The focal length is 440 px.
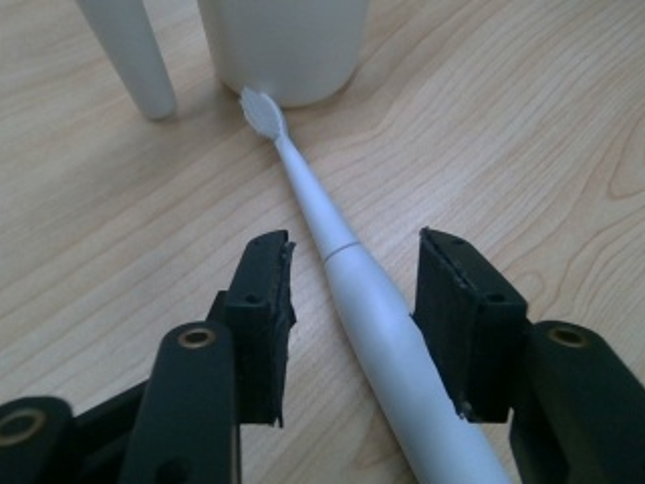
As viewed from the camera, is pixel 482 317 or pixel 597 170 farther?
pixel 597 170

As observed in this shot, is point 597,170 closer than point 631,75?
Yes

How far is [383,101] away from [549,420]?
0.17 metres

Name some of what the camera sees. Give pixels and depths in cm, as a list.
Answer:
- white electric toothbrush (365, 311): 14.6 cm
- white mug (285, 47): 16.5 cm

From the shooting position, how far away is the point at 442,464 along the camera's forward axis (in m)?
0.13

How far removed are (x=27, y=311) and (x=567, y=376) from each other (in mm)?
174

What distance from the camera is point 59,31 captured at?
21.4 cm

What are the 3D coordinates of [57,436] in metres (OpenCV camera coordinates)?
(-0.033, 0.024, 0.053)

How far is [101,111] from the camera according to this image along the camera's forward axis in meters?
0.20

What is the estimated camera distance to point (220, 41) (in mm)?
173

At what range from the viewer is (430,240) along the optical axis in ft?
0.31

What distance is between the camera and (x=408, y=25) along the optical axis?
8.93 inches

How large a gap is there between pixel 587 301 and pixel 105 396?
18.2 centimetres

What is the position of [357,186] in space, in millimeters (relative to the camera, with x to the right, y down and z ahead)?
(15, -24, 187)

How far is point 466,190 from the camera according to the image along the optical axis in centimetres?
18.9

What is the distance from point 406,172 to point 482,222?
38 mm

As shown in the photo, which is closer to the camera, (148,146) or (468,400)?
(468,400)

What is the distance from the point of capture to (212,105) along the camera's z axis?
20.0 cm
